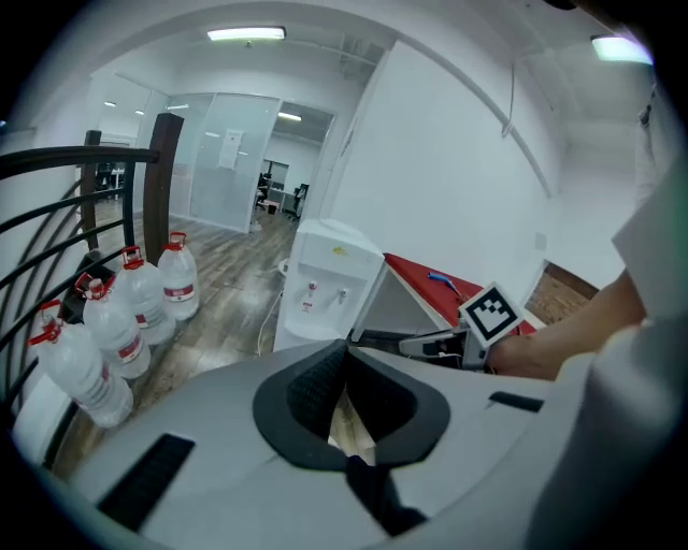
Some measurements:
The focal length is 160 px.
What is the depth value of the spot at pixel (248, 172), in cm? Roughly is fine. It's 215 cm away.
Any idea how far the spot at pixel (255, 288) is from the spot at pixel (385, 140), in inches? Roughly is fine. Approximately 59 in.
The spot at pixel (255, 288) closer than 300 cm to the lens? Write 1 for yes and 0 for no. 1
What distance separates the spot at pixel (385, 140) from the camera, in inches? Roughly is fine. Estimated at 28 in.
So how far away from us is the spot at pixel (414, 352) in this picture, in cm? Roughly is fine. I'd estimate 23 cm.
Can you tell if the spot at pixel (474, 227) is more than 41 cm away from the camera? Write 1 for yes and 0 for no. 1
